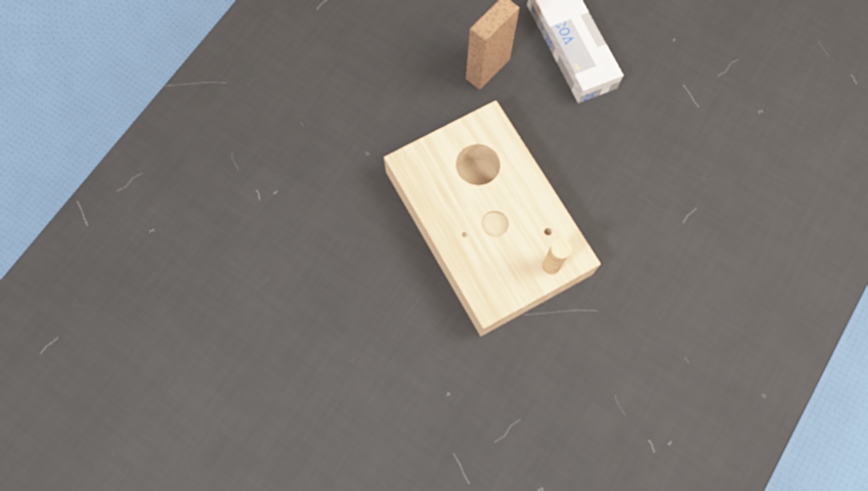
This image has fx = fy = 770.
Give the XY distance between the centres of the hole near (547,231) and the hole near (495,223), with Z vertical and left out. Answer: Around 4.2 cm
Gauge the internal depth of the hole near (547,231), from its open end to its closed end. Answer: Around 0.8 cm
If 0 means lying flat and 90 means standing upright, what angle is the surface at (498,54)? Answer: Around 90 deg
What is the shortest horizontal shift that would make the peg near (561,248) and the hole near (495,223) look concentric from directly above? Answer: Around 5.5 cm
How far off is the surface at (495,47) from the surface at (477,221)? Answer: Around 14.8 cm
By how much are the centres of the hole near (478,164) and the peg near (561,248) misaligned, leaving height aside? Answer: Around 10.2 cm
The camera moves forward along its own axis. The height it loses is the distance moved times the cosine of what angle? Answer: Around 17 deg
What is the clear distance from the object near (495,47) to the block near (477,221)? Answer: Around 2.9 cm
